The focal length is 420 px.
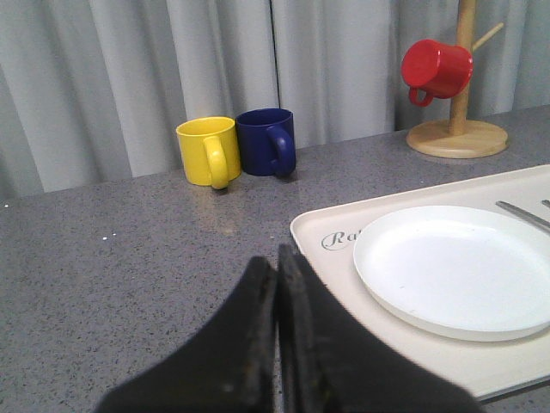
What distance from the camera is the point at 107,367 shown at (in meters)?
0.34

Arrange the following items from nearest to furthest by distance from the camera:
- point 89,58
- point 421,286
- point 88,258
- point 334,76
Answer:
point 421,286, point 88,258, point 89,58, point 334,76

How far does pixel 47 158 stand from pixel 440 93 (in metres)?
0.59

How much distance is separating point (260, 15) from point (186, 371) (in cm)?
62.6

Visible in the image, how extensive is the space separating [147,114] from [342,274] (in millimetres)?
414

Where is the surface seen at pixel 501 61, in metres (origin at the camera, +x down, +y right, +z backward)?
(-0.219, 0.393, -0.741)

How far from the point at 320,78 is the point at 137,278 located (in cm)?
42.8

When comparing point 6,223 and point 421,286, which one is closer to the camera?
point 421,286

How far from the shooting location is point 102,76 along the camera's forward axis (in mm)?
641

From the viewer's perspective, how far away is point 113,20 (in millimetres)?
594

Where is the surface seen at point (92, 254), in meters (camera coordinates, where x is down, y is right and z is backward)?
(0.078, -0.214, -0.495)

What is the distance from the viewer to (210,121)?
2.179ft

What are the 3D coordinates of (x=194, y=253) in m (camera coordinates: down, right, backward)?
(0.074, -0.091, -0.473)

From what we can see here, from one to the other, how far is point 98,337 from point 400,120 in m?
0.59

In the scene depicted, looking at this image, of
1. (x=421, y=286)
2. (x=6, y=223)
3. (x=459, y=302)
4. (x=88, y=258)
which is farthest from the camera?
(x=6, y=223)

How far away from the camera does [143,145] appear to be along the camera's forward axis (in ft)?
2.21

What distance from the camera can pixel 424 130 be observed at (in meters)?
0.71

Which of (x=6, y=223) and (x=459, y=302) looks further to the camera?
(x=6, y=223)

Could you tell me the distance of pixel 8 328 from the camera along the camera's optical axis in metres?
0.40

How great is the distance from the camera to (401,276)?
396 millimetres

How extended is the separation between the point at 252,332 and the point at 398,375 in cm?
2.6

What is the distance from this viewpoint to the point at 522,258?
0.40 metres

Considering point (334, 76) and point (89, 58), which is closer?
point (89, 58)
